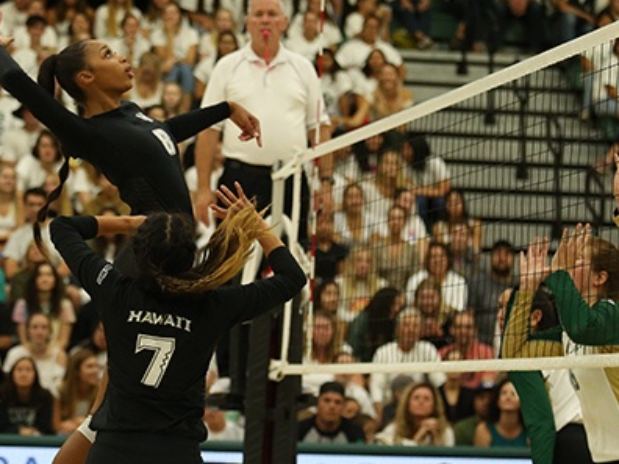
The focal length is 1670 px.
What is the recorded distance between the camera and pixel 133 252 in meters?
6.57

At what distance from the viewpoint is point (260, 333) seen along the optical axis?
913 centimetres

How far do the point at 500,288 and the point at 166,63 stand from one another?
218 inches

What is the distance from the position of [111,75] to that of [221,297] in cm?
130

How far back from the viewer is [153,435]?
640cm

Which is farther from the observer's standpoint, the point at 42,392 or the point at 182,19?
the point at 182,19

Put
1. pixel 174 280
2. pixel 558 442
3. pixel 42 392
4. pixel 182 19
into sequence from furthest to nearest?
pixel 182 19, pixel 42 392, pixel 558 442, pixel 174 280

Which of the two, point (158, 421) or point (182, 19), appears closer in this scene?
point (158, 421)

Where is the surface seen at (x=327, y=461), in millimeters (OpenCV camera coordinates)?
(133, 1712, 12475)

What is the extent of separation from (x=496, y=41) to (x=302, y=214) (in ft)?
39.1

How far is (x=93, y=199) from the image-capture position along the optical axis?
1585cm

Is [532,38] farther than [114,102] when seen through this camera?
Yes

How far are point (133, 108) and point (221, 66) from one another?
8.55 feet

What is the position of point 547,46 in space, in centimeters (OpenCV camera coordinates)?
(310, -243, 2188)

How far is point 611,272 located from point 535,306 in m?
1.13

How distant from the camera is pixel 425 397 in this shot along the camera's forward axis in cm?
1351

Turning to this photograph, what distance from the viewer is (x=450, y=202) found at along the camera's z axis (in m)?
13.9

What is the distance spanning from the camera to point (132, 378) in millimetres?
6443

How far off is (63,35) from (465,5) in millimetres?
5556

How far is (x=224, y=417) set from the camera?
44.0 feet

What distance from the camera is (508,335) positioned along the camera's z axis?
8159mm

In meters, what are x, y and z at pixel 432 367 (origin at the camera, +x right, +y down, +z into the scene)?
(0.60, 0.67, 8.28)

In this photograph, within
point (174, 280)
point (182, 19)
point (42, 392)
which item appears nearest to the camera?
point (174, 280)
